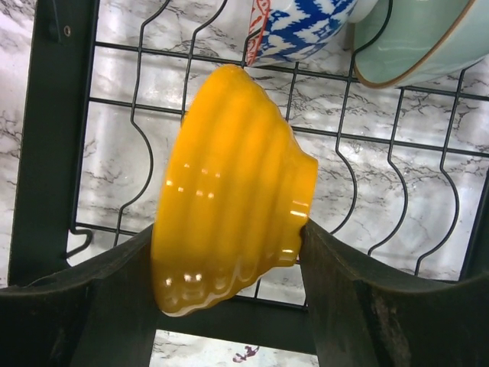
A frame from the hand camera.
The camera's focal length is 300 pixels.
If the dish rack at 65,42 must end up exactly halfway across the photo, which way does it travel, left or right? right
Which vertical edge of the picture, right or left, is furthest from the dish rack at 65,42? right
